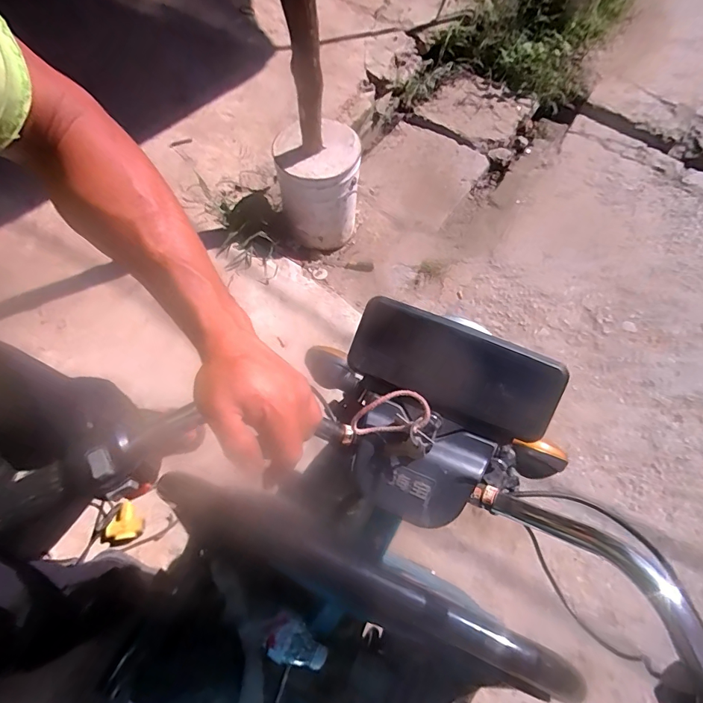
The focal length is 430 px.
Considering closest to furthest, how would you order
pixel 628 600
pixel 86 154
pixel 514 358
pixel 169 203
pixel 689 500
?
pixel 86 154
pixel 169 203
pixel 514 358
pixel 628 600
pixel 689 500

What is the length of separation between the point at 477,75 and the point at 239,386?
270.4 cm

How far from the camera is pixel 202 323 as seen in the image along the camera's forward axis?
0.362 metres

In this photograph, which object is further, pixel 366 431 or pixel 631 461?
pixel 631 461

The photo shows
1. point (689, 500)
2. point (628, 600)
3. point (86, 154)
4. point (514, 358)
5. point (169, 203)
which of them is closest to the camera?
point (86, 154)

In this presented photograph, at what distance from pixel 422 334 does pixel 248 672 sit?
75.9 centimetres

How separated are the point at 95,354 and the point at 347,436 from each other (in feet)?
3.849

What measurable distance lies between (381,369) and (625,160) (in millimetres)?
2424

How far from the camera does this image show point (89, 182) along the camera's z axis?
34.9cm

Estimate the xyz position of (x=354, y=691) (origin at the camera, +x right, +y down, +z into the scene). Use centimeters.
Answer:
(0.7, 66.0, 83.6)

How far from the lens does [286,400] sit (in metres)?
0.345

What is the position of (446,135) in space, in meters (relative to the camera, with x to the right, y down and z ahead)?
(0.486, -1.104, 2.198)

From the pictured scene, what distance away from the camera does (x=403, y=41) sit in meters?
2.250

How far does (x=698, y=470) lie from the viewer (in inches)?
56.89

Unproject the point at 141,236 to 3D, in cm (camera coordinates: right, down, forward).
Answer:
(-17.5, -9.6, 35.9)

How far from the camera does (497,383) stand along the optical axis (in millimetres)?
465

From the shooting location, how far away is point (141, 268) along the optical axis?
0.373 m

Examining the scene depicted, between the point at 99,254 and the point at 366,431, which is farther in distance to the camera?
the point at 99,254

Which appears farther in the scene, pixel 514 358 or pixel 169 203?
pixel 514 358

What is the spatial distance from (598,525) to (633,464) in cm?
28.3

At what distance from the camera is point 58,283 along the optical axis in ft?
4.667

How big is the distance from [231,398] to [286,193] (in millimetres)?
1358

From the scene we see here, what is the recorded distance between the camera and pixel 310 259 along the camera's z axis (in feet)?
5.623
